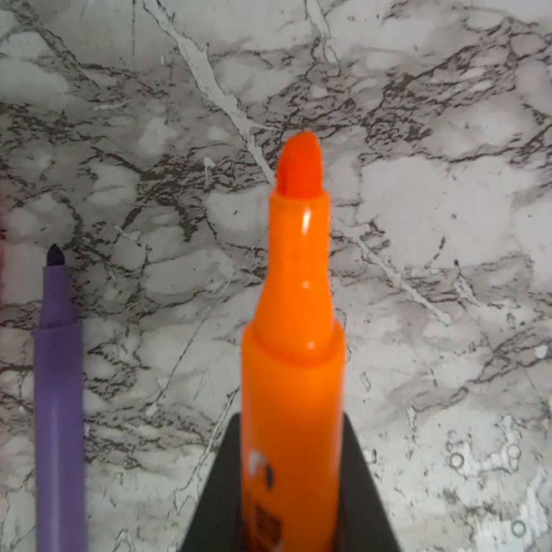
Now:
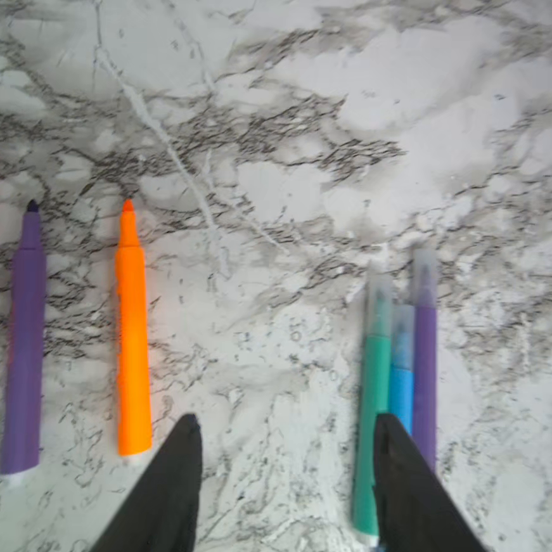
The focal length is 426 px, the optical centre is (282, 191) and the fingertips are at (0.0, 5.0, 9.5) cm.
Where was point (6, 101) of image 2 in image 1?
[16, 85]
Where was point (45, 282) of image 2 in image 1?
[83, 362]
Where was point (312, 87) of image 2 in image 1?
[504, 4]
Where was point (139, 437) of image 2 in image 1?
out of view
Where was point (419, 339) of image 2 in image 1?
out of view
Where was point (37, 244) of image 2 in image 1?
[65, 312]
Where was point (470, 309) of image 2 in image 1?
out of view
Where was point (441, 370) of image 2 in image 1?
out of view
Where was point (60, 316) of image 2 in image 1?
[106, 409]
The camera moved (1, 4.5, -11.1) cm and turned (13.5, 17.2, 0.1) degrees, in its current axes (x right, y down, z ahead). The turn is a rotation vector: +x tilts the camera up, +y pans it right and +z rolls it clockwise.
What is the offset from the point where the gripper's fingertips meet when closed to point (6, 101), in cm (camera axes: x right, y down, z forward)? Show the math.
Same point in image 1: (16, 85)
Lens distortion: small
Without the rotation = (16, 85) rotated by (-13.5, -17.2, -0.1) degrees = (-195, 174)
Shift in x = -195 - 6 = -201 px
Pixels from centre = -195 - 282 = -477 px
Depth = (focal length * move right - pixels from centre * move ahead) / shift = (426 * 1 - (-477) * (-11.1)) / (-201) = (426 - 5294.7) / (-201) = -4868.7 / (-201) = 24.2 cm
Right of the camera ~ -15.8 cm
Down from the camera ~ -4.8 cm
From the fingertips = (right, down, depth) - fingertips = (-15.8, -4.8, 24.2) - (0.0, 5.0, 9.5) = (-15.8, -9.8, 14.7) cm
Would closing now pinch that exact spot? no
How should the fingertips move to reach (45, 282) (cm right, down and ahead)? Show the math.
Same point in image 1: (83, 362)
Lens distortion: small
Without the rotation = (83, 362) rotated by (-13.5, -17.2, -0.1) degrees = (-160, 560)
Shift in y = 560 - 282 = 278 px
Pixels from centre = 560 - 191 = 369 px
Depth = (focal length * move down - pixels from centre * move ahead) / shift = (426 * 4.5 - 369 * (-11.1)) / 278 = (1917 - (-4095.9)) / 278 = 6012.9 / 278 = 21.6 cm
Right of the camera ~ -12.0 cm
Down from the camera ~ 4.4 cm
From the fingertips = (right, down, depth) - fingertips = (-12.0, 4.4, 21.6) - (0.0, 5.0, 9.5) = (-12.0, -0.6, 12.1) cm
Would closing now pinch that exact spot? no
